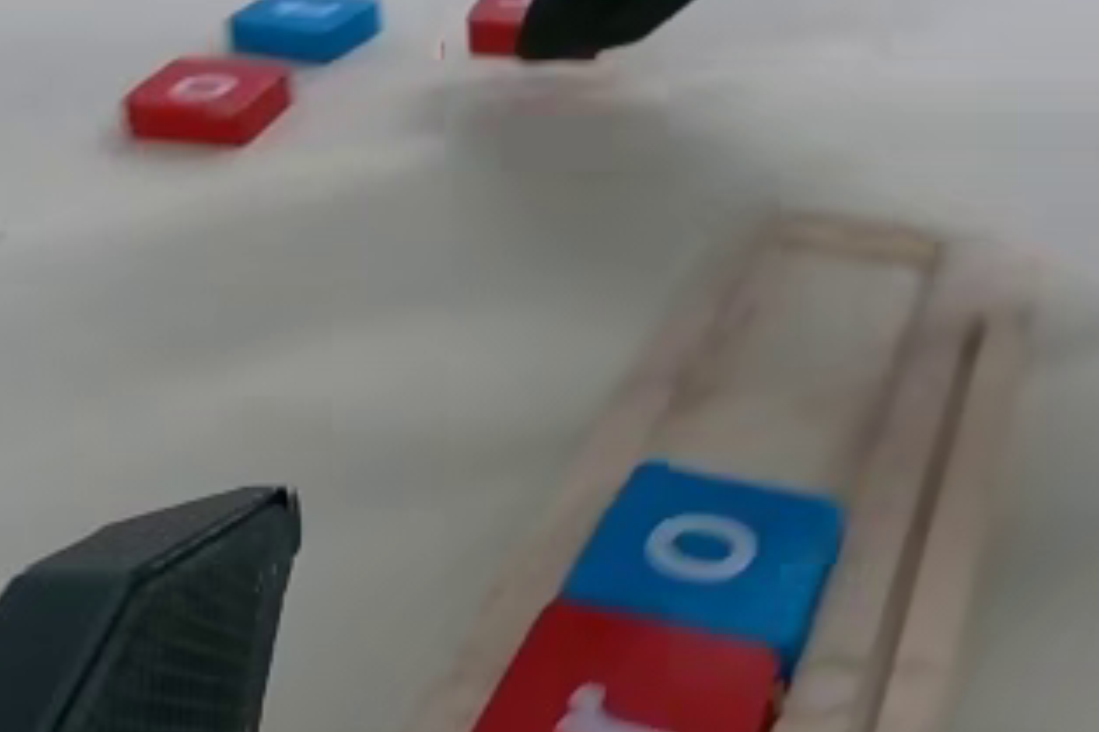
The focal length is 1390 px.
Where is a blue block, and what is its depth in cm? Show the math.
Location: (712, 555)
Endpoints: (603, 516), (821, 592)
Span in the image = sqrt((821 - 603)^2 + (592 - 516)^2) = 231 px
True span: about 3.4 cm
Distance from the camera = focal length * true span / span in the image = 1390 * 3.4 / 231 = 20.5 cm
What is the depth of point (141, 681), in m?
0.073
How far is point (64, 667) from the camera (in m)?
0.068
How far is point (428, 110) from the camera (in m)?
0.365
